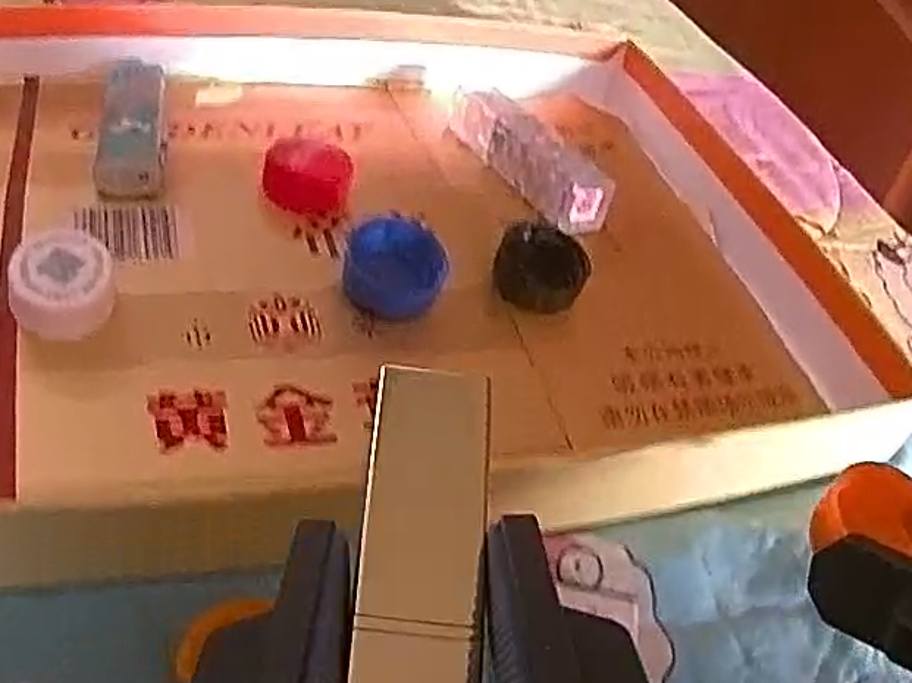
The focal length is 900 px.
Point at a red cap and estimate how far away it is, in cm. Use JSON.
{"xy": [303, 171], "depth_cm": 28.2}
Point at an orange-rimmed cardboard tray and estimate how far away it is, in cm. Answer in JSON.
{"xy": [711, 363], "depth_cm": 28.4}
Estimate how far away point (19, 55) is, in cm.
31.5
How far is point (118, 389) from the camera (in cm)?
22.2
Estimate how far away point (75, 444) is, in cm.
20.7
